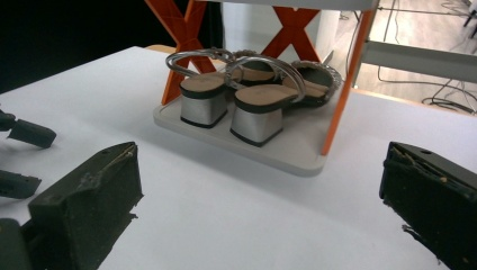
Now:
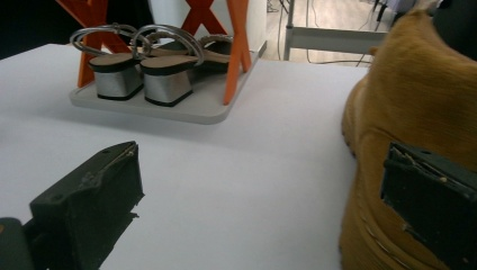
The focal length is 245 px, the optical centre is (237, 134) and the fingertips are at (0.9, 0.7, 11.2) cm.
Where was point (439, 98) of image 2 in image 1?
out of view
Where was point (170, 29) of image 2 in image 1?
[272, 62]
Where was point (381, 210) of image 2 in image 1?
out of view
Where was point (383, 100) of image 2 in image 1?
out of view
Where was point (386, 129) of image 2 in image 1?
out of view
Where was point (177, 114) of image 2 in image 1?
[266, 157]
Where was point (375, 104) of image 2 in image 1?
out of view
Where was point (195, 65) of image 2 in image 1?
[292, 102]
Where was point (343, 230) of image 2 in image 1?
out of view
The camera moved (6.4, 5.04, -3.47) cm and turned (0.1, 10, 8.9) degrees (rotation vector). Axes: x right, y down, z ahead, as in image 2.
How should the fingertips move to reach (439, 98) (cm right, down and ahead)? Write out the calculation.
Same point in image 1: out of view, so can't triangulate
Estimated depth ≈ 10.2 cm
Right of the camera = (x - centre x) · depth / focal length = (439 - 237) · 10.2 / 245 = 8.4 cm
Down from the camera = (y - centre y) · depth / focal length = (98 - 134) · 10.2 / 245 = -1.5 cm
Offset = (right, down, depth) - fingertips = (8.4, -1.5, 10.2) - (0.9, 0.7, 11.2) = (7.5, -2.2, -1.0) cm
Between the fingers? no
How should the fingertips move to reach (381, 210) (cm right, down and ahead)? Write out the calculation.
Same point in image 1: out of view, so can't triangulate
Estimated depth ≈ 13.1 cm
Right of the camera = (x - centre x) · depth / focal length = (381 - 237) · 13.1 / 245 = 7.7 cm
Down from the camera = (y - centre y) · depth / focal length = (210 - 134) · 13.1 / 245 = 4.1 cm
Offset = (right, down, depth) - fingertips = (7.7, 4.1, 13.1) - (0.9, 0.7, 11.2) = (6.8, 3.4, 1.9) cm
Between the fingers? no
